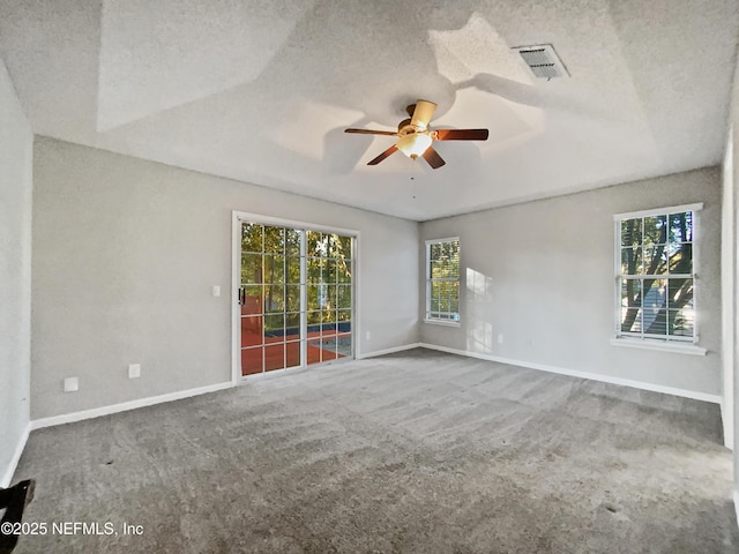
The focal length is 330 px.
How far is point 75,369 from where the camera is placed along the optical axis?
125 inches

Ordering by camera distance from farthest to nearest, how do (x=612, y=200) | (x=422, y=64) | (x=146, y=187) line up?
(x=612, y=200) → (x=146, y=187) → (x=422, y=64)

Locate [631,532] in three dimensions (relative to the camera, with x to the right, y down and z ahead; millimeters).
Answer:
(1392, 1361, 1772)

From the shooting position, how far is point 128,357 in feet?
11.4

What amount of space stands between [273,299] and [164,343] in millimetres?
1399

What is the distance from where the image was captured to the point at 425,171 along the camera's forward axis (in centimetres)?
407

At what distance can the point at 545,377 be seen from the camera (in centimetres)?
455

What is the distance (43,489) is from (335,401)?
2.32 meters

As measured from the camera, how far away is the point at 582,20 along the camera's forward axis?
1726 millimetres

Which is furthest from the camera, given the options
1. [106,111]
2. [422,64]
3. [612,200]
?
[612,200]

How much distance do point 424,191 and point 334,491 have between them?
3.86 m

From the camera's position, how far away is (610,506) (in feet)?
6.51

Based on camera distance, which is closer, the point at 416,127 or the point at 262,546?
the point at 262,546

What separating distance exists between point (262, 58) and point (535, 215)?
4436mm

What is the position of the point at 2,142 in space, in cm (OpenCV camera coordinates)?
(-228, -84, 207)

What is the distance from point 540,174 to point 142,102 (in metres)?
4.07

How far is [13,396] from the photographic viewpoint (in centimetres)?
238

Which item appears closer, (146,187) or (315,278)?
(146,187)

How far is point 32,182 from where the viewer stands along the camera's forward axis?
3.00 m

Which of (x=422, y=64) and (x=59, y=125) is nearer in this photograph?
(x=422, y=64)

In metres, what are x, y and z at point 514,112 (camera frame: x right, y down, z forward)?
(1.17, -1.33, 2.70)

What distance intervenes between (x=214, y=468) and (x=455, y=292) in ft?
15.9

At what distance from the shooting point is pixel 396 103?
2.56 meters
